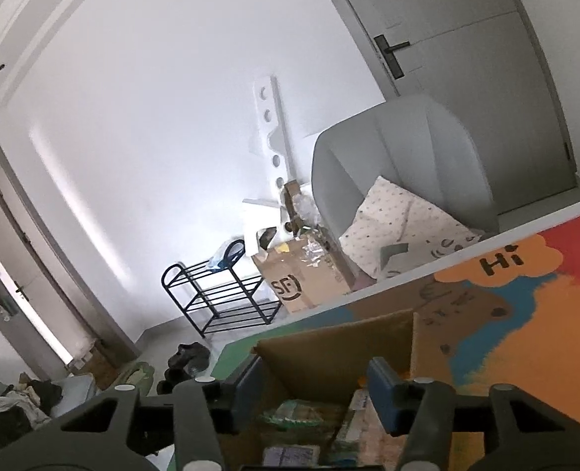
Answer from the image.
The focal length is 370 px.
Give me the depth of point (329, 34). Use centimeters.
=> 164.1 cm.
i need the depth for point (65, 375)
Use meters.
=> 2.788 m.
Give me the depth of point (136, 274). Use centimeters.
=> 256.5 cm.
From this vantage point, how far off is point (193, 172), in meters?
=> 2.107 m.
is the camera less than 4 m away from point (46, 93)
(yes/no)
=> Yes.
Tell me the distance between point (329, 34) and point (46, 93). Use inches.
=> 76.3 in.
